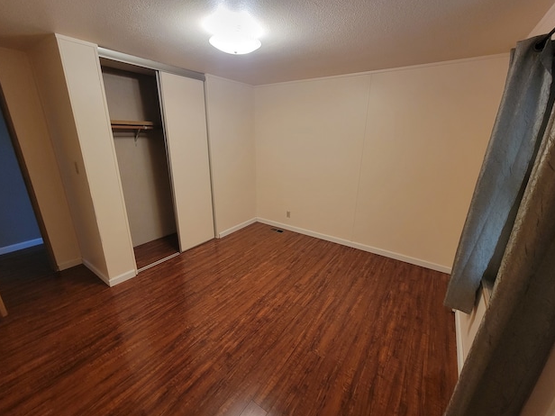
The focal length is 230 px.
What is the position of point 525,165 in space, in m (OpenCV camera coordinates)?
(1.40, -0.24, 1.30)

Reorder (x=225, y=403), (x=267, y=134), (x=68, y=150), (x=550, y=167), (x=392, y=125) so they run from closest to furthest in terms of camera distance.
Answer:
(x=550, y=167), (x=225, y=403), (x=68, y=150), (x=392, y=125), (x=267, y=134)

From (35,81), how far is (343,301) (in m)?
3.65

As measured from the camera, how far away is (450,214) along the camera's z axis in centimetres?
256

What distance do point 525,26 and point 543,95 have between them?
0.75 metres

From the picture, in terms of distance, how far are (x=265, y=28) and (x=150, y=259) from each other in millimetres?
2762

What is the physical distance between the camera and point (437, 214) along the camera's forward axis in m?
2.64

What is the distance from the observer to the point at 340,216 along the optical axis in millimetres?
3326

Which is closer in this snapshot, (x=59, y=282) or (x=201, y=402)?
(x=201, y=402)

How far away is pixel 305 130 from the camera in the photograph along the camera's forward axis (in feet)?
10.8

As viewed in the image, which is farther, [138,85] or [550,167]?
[138,85]

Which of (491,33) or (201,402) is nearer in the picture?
(201,402)

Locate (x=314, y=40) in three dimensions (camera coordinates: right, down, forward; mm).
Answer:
(295, -1332, 1811)

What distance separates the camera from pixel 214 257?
3.01m

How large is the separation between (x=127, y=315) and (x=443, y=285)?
3.11m

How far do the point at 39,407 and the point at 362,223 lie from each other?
325cm

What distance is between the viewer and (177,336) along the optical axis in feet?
5.99

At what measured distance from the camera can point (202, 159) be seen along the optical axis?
3.06 meters

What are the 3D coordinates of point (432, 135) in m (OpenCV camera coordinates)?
(1.67, -0.78, 2.49)

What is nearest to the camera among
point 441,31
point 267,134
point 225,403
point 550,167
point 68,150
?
point 550,167

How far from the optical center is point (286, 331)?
6.19 ft

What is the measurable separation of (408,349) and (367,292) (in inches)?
26.1

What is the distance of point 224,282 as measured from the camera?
2.50 metres
